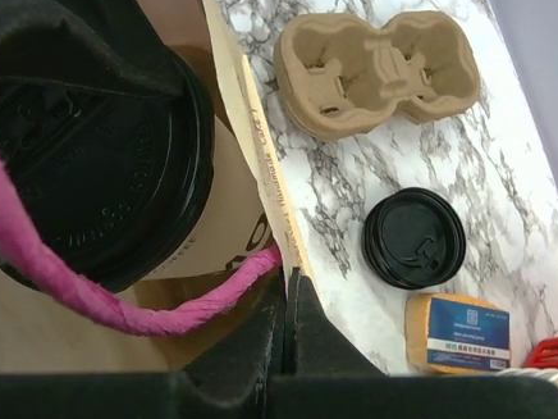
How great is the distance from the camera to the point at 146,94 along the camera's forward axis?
130mm

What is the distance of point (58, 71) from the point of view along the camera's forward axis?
94 mm

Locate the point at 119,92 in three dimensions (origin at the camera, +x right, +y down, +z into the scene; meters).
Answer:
(-0.038, -0.028, 0.122)

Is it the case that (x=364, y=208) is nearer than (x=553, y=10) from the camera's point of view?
Yes

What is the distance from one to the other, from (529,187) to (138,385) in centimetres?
63.1

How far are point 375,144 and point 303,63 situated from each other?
111 millimetres

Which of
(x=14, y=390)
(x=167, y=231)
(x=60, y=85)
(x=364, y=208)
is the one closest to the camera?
(x=14, y=390)

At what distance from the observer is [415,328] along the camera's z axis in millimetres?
459

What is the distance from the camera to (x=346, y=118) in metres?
0.425

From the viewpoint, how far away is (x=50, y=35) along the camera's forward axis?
3.05 inches

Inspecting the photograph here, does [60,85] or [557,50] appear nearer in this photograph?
[60,85]

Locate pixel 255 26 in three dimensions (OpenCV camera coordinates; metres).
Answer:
(-0.022, -0.174, 0.484)

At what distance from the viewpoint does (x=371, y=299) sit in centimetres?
46.8

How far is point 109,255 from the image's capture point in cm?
14.7

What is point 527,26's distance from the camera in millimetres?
601

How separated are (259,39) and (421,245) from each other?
0.812 feet

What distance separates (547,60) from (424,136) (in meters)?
0.203

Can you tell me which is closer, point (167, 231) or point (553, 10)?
point (167, 231)

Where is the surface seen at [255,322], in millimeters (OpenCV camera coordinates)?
(-5, 24, 105)

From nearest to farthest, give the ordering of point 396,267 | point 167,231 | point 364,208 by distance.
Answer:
point 167,231 → point 396,267 → point 364,208

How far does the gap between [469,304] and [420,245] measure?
0.251ft

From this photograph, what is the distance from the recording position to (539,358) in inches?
19.83

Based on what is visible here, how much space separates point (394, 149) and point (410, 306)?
0.162 meters
